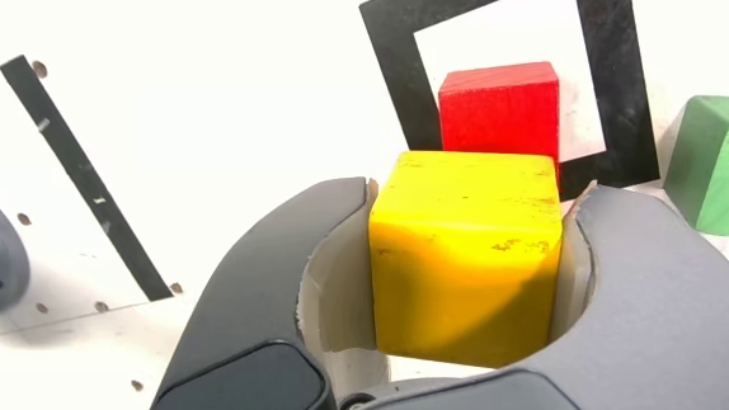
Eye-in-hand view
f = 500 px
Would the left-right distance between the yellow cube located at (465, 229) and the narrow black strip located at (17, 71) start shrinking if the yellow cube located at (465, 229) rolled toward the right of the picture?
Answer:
no
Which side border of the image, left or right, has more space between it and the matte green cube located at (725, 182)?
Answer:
left
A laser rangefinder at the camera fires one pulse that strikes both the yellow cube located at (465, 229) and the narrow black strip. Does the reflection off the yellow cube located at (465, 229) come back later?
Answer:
no
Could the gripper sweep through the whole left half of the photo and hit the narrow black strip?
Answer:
yes
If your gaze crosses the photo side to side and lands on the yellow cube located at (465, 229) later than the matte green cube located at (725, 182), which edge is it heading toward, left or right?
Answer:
left
